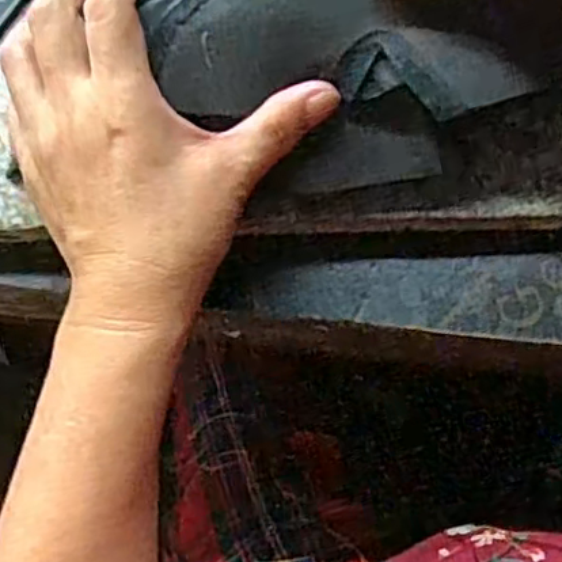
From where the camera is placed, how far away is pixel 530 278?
350 millimetres

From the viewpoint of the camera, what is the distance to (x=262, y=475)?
1.736 ft

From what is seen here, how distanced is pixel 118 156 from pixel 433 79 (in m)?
0.122

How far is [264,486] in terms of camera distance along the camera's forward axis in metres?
0.525

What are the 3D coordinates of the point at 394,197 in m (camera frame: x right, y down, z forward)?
(0.049, -0.036, 0.347)

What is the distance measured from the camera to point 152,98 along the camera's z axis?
1.018 ft

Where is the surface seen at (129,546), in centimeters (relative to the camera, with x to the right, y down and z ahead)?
(-5.5, 9.6, 30.1)

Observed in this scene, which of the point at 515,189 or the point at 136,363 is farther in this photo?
the point at 515,189

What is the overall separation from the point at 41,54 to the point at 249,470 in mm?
304

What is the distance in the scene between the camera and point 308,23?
31.5 cm

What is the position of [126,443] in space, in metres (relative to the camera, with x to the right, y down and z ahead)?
(-0.056, 0.059, 0.301)

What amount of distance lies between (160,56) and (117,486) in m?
0.163

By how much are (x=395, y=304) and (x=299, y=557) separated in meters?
0.206

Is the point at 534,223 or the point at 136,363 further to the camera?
the point at 534,223

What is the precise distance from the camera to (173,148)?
309mm

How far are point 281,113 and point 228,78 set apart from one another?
0.025 metres

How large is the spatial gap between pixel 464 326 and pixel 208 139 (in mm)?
135

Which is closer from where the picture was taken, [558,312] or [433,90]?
[433,90]

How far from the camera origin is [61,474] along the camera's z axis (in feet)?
0.970

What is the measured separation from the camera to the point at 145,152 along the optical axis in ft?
0.997

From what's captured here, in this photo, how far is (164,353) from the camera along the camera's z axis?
309mm
